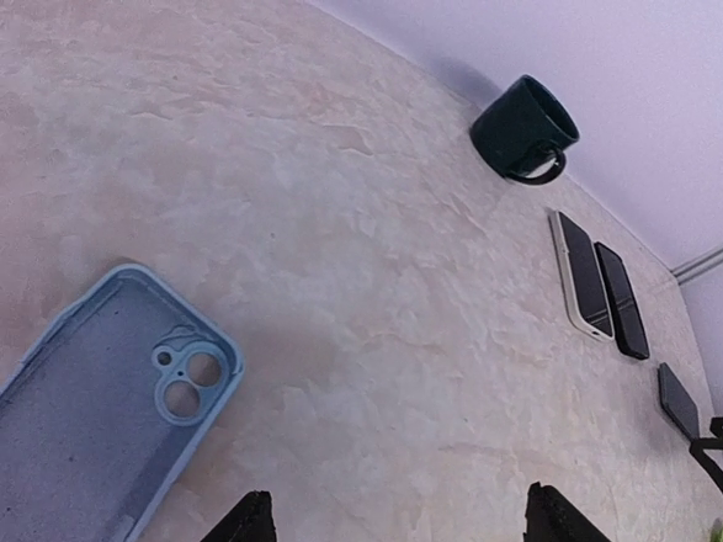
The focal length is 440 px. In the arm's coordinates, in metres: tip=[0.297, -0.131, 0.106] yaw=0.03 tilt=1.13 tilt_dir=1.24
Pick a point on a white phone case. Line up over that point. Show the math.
White phone case: at (562, 251)
Going straight down, the gripper lands at: (258, 517)
Gap right in the image ~ 0.286 m
Gap up in the image ~ 0.259 m
Image right, in the arm's axes = (cos(yaw), sin(yaw)) = (cos(0.03), sin(0.03)) = (1.000, 0.030)
Image up, in the arm's axes = (-sin(yaw), cos(yaw)) = (-0.030, 1.000)
Move = gap right * image right + gap up * image up = 0.286 * (1.000, 0.030) + 0.259 * (-0.030, 1.000) = (0.278, 0.268) m
Target = tip + move = (0.297, -0.131) + (0.278, 0.268) = (0.575, 0.137) m
Length of the move = sqrt(0.278**2 + 0.268**2) = 0.386 m
Lined up to begin with (within 0.02 m)? 0.386 >= 0.02, so no
